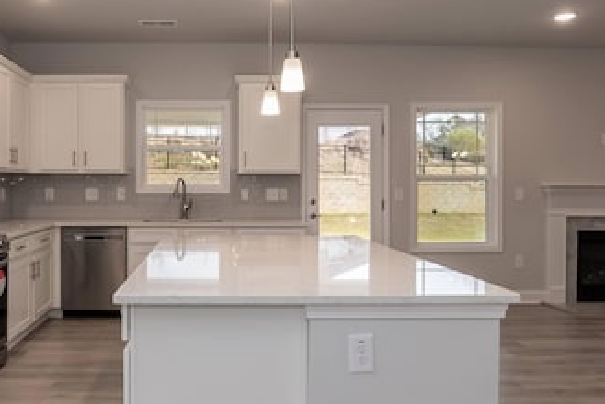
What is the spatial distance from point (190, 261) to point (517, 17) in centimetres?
396

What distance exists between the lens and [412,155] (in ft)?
20.4

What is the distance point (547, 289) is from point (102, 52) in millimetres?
5157

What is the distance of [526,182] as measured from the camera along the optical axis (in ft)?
21.2

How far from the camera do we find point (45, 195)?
18.1 ft

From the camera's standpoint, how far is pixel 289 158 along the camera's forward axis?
18.4ft

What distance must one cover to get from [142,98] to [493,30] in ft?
11.0

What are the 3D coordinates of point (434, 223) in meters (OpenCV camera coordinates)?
(1.32, 0.21, 6.34)

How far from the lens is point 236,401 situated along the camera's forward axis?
2004 millimetres

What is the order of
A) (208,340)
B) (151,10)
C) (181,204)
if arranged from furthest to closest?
(181,204), (151,10), (208,340)

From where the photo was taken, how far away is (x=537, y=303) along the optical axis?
643 centimetres

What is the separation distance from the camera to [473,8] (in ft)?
16.1

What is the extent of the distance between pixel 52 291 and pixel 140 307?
3.52 metres

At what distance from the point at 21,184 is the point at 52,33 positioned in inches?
59.8

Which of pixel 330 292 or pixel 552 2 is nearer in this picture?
pixel 330 292

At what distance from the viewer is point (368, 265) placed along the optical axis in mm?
2613

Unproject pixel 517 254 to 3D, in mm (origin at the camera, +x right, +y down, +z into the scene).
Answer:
(2153, 531, 6438)

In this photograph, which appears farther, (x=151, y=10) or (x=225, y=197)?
(x=225, y=197)

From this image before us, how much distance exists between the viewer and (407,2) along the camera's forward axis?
4679 millimetres

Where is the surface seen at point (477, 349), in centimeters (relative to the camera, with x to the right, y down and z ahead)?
(57, 49, 208)

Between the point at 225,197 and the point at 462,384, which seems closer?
the point at 462,384

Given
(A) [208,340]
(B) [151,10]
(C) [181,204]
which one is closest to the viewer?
(A) [208,340]

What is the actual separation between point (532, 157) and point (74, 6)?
4.75 meters
